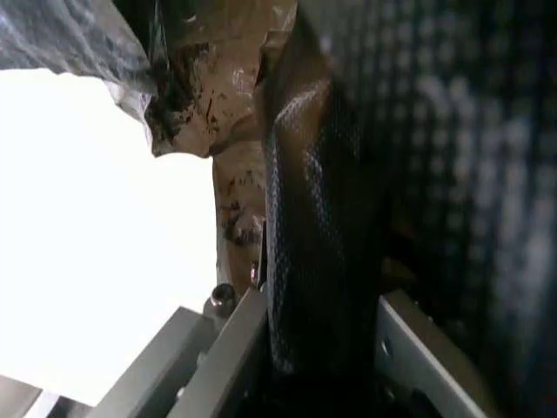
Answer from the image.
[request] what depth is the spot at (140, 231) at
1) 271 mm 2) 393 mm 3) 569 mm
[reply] 2)
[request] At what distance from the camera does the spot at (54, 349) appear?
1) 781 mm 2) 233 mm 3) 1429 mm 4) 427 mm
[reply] 4)
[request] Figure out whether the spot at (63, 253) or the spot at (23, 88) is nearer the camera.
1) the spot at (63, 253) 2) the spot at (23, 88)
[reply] 2)
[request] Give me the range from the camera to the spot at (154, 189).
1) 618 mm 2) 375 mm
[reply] 2)
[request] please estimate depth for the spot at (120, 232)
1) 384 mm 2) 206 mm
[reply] 1)
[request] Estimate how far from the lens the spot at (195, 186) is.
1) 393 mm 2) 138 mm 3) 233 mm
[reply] 1)
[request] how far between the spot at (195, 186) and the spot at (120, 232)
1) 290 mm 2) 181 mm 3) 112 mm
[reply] 3)
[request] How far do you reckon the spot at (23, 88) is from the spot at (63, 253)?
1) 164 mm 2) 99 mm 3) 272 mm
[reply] 1)
